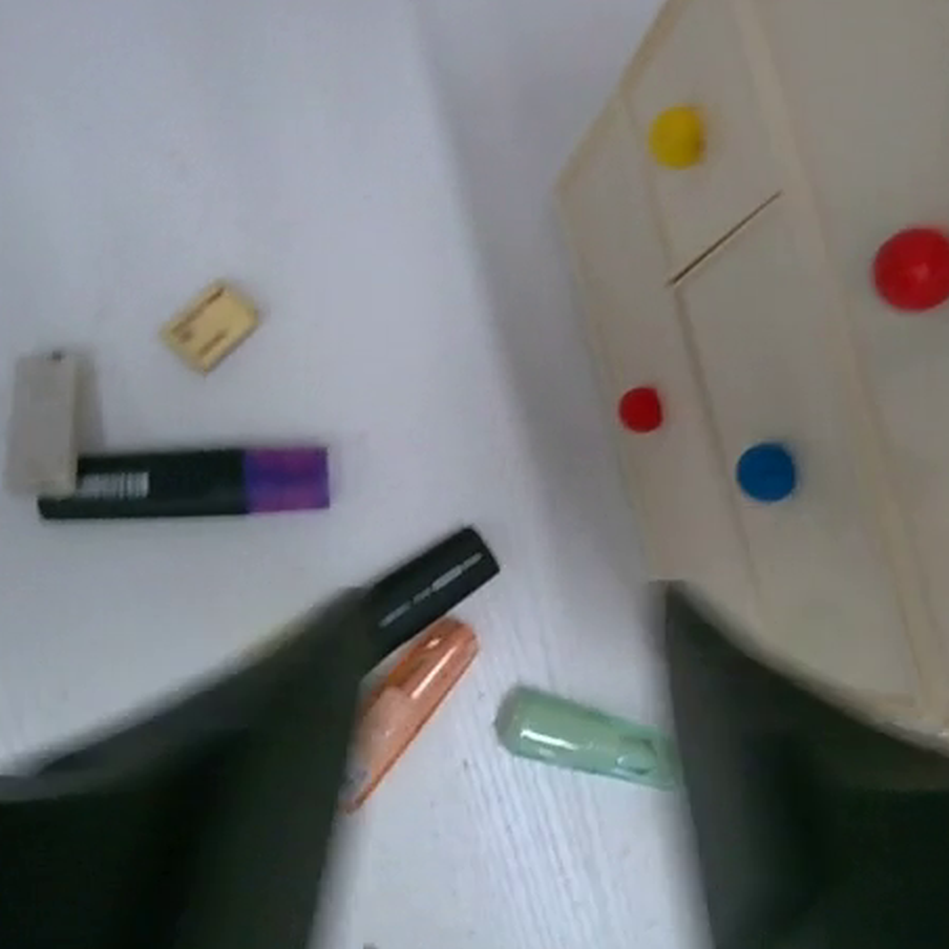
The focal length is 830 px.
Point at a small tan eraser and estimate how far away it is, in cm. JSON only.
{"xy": [219, 320], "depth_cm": 32.4}
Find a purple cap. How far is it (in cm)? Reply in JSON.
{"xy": [284, 479], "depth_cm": 32.1}
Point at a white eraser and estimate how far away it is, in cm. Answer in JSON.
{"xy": [43, 427], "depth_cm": 30.0}
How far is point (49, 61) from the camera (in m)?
0.328
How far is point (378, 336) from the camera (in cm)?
35.3
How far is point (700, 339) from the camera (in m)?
0.291
